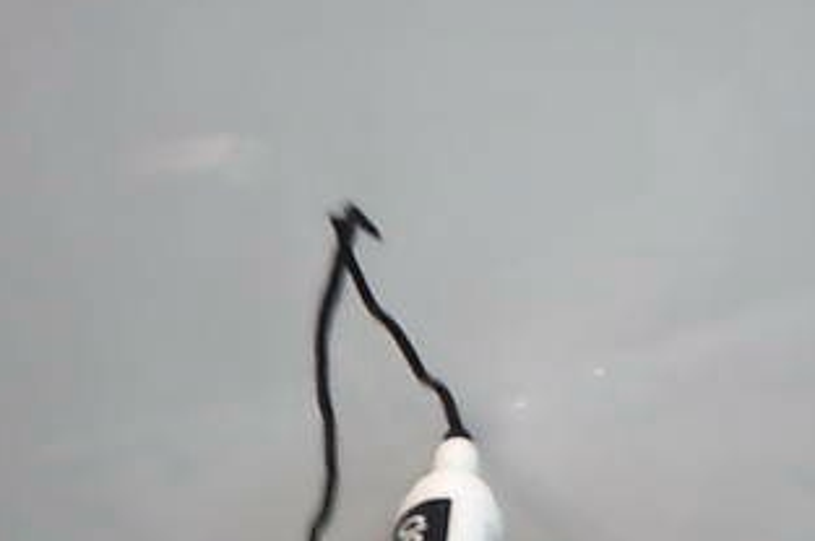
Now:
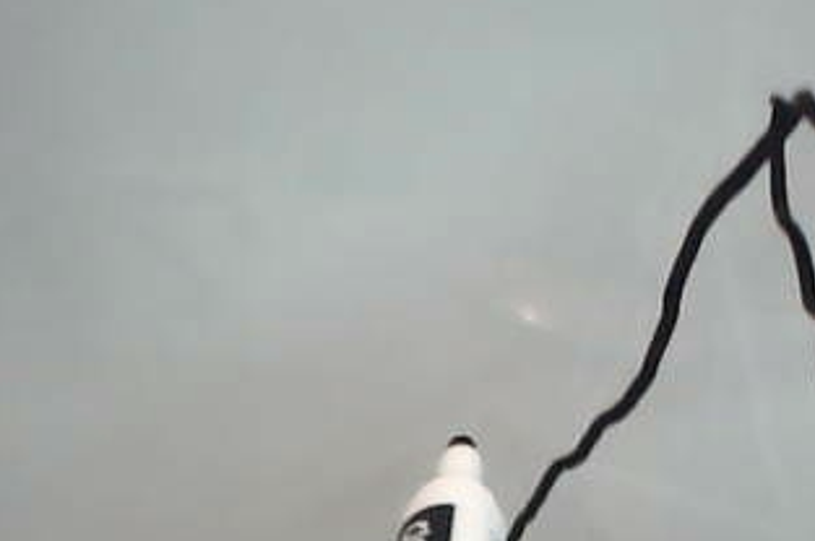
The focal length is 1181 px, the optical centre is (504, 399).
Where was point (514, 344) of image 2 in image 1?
[231, 487]
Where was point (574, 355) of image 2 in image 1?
[278, 480]
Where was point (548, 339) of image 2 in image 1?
[254, 473]
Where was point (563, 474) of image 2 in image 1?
out of view
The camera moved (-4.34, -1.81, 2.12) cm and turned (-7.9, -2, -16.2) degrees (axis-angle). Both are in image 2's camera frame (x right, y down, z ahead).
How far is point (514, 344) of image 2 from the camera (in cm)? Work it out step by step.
In image 1: (231, 487)
Lens distortion: small
Corrected for the turn = (231, 487) rotated by (7.9, 2, 16.2) degrees = (282, 252)
Parallax in x = 282 − 514 = -232 px
Pixels from centre = 282 − 504 = -222 px
Depth = (focal length × move right − pixels from centre × move ahead) ÷ parallax = (1181 × (-4.34) − (-222) × 2.12) ÷ (-232) = (-5125.54 − (-470.64)) ÷ (-232) = -4654.9 ÷ (-232) = 20.1 cm
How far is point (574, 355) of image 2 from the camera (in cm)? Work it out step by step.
In image 1: (278, 480)
Lens distortion: small
Corrected for the turn = (278, 480) rotated by (7.9, 2, 16.2) degrees = (329, 259)
Parallax in x = 329 − 574 = -245 px
Pixels from centre = 329 − 504 = -175 px
Depth = (focal length × move right − pixels from centre × move ahead) ÷ parallax = (1181 × (-4.34) − (-175) × 2.12) ÷ (-245) = (-5125.54 − (-371)) ÷ (-245) = -4754.54 ÷ (-245) = 19.4 cm
